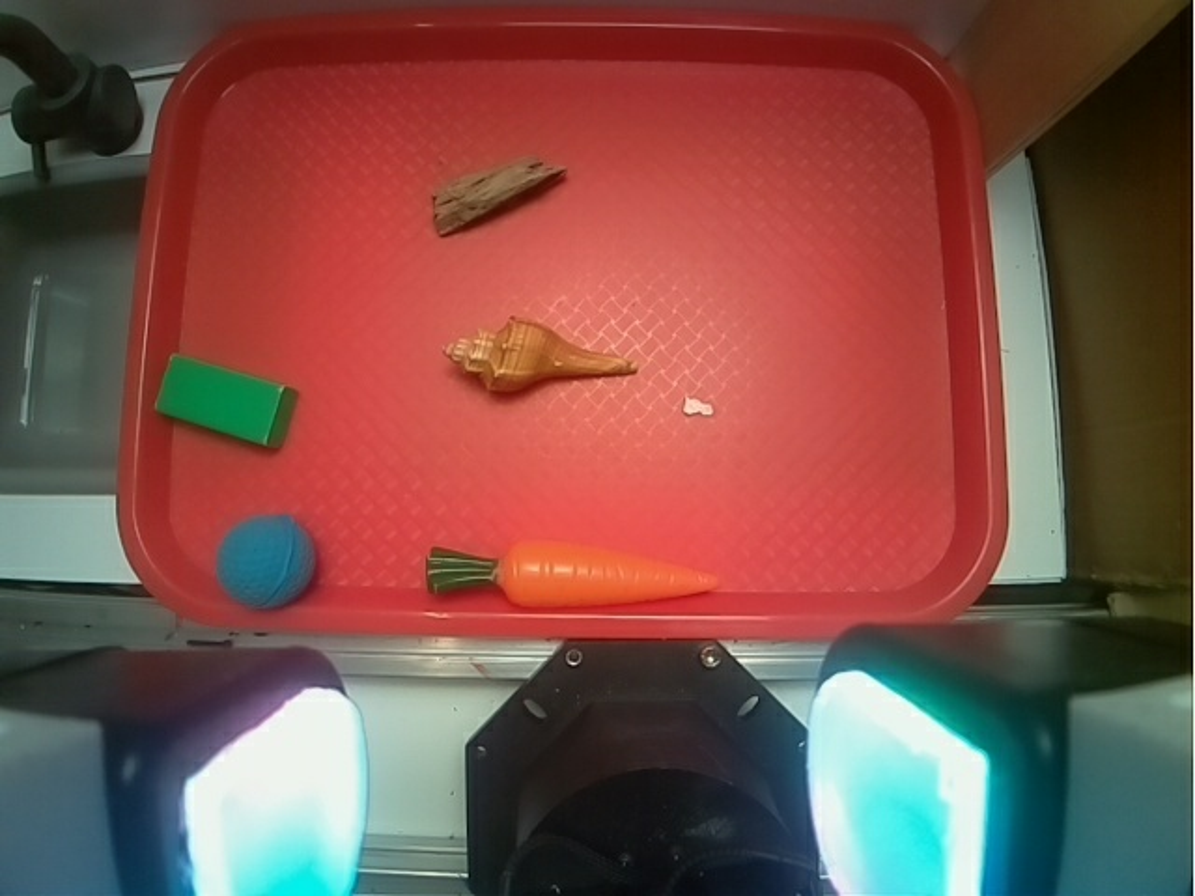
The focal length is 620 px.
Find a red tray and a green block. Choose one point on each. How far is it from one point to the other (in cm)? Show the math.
Red tray: pixel (934, 280), depth ≈ 29.7 cm
Green block: pixel (226, 398), depth ≈ 27.9 cm
Gap across the image ≈ 34.5 cm
Depth gap = 29.7 − 27.9 = 1.8 cm
Straight-line distance = √(gap across the image² + depth gap²) = √(34.5² + 1.8²) = 34.5 cm
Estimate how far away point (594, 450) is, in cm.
28.8
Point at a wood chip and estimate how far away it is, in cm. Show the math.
Location: (497, 195)
Edges: (433, 218), (544, 162)
Size in pixels = √((544 − 433)² + (218 − 162)²) = 124 px
Real size ≈ 6.0 cm
Distance from the camera = focal length × real size ÷ size in pixels = 620 × 6.0 ÷ 124 = 30.0 cm
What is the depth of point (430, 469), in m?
0.287
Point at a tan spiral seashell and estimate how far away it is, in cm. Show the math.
Location: (529, 355)
Edges: (535, 323), (544, 381)
Size in pixels = √((544 − 535)² + (381 − 323)²) = 59 px
Real size ≈ 2.6 cm
Distance from the camera = focal length × real size ÷ size in pixels = 620 × 2.6 ÷ 59 = 27.3 cm
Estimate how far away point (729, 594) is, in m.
0.279
